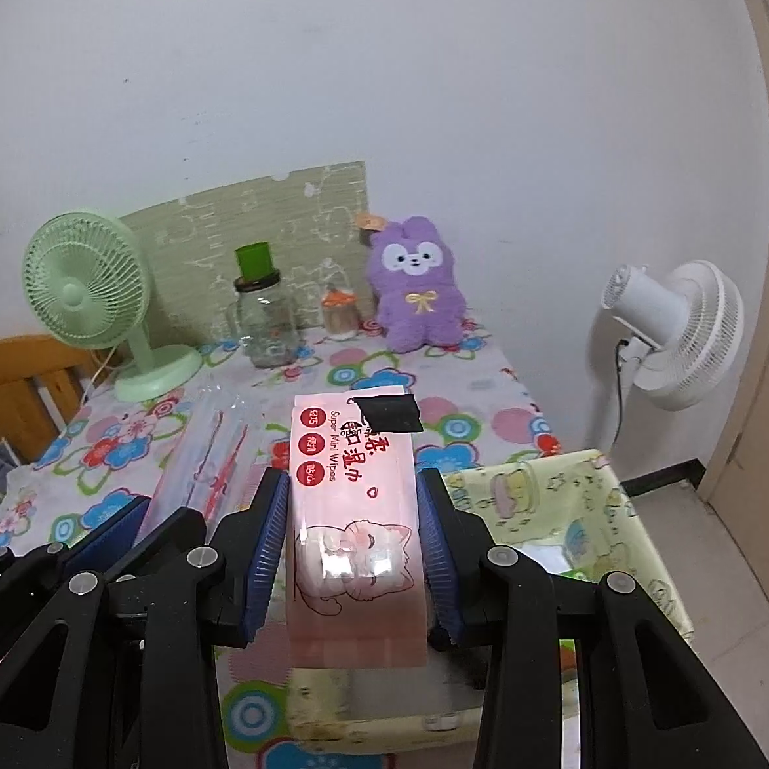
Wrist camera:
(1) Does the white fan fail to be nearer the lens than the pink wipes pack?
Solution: yes
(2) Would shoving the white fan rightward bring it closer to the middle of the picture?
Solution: no
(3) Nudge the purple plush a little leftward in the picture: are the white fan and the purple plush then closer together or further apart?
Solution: further apart
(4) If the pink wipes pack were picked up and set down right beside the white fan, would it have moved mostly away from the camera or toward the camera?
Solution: away from the camera
